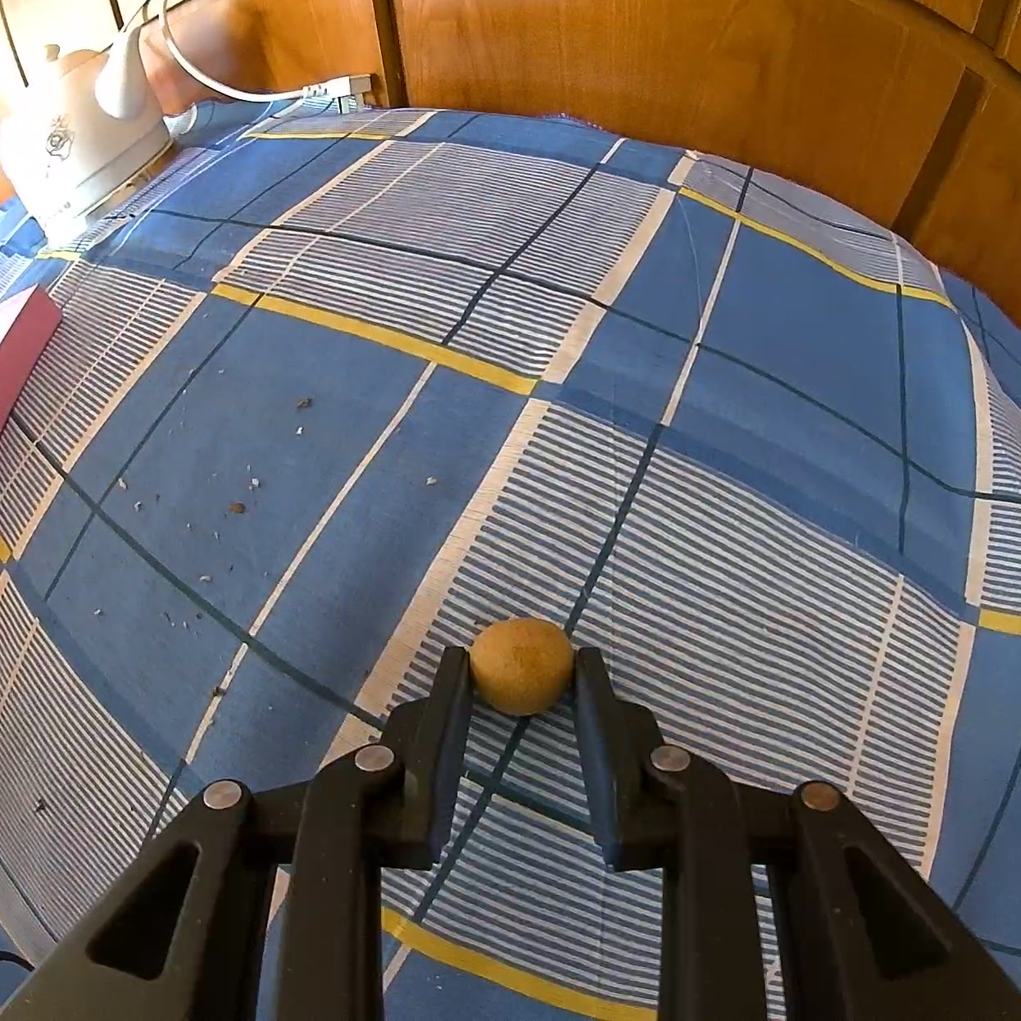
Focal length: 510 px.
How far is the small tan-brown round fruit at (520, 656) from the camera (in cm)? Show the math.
Actual span ≈ 2.3 cm
Endpoints: (513, 618), (532, 714)
Span in pixels = sqrt((532 - 513)^2 + (714 - 618)^2) = 98 px
Depth = focal length * actual span / span in pixels = 510 * 2.3 / 98 = 12.0 cm
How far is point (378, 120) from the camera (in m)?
0.254
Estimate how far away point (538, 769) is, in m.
0.114
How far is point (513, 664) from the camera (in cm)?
11.0
